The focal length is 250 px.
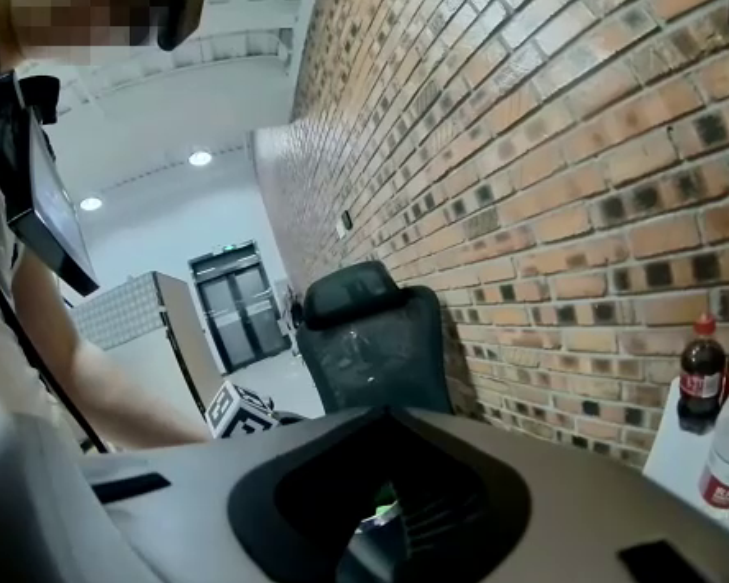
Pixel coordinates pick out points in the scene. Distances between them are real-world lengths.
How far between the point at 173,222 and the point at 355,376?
6342 mm

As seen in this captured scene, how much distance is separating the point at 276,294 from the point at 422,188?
5.272 meters

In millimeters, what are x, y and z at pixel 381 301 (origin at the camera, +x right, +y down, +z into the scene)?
(53, 31, 762)

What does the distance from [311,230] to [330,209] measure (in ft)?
2.287

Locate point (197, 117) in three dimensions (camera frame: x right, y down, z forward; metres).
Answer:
(-1.147, -1.151, 1.301)

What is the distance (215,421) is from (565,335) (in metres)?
0.626

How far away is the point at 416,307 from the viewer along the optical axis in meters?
0.742

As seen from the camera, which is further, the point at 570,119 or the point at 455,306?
the point at 455,306

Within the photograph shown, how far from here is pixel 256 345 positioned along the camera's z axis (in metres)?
5.500

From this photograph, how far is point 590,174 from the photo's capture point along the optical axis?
27.9 centimetres

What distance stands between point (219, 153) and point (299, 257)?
4.610m

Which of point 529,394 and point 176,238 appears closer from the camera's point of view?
point 529,394

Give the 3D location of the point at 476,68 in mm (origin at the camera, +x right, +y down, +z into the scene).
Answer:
(220, -454, 365)

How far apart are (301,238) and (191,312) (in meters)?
1.489

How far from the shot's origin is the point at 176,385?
185.8cm

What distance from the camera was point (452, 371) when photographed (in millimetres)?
867

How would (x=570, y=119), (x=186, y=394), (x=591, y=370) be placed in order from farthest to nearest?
(x=186, y=394) → (x=591, y=370) → (x=570, y=119)

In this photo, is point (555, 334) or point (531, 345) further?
point (531, 345)

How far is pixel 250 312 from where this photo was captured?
17.977ft

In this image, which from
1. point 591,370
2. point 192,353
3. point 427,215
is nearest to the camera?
point 591,370

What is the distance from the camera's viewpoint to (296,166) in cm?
186.5

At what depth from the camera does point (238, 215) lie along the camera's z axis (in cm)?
540.0

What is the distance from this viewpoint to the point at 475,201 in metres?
0.521
